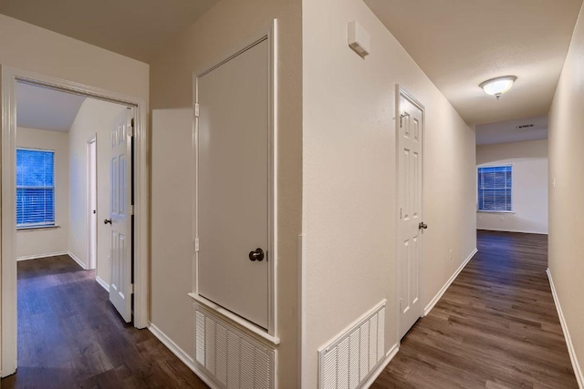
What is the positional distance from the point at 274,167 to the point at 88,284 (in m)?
3.95

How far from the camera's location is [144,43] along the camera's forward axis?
2174 mm

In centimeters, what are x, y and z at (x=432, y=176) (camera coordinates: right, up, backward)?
(154, 20, -289)

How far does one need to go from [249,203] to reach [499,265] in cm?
507

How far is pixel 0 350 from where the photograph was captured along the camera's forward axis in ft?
5.99

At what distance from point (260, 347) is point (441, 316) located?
7.28 ft

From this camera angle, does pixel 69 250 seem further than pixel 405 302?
Yes

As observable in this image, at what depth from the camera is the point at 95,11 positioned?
1.78 metres

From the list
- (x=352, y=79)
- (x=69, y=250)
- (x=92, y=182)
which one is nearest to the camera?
(x=352, y=79)

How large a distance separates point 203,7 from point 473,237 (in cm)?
578

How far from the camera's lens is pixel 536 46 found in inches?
85.8

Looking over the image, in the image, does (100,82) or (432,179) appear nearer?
(100,82)

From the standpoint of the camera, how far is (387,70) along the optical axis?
1957 millimetres

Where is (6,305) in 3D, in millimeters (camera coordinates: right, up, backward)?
(-1993, -778, -1839)

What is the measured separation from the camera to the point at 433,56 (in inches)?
92.7

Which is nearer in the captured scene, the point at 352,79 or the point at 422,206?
the point at 352,79

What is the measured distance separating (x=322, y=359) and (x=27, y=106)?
5.34m

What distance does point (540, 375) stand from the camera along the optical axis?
187 cm

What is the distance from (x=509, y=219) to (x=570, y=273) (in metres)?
7.32

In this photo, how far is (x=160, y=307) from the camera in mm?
2322

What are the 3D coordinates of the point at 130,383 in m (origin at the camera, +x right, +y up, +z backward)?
(-1.10, -1.30, -1.80)

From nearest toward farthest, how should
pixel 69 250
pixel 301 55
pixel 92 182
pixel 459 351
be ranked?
pixel 301 55 → pixel 459 351 → pixel 92 182 → pixel 69 250

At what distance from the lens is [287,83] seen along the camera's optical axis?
50.9 inches
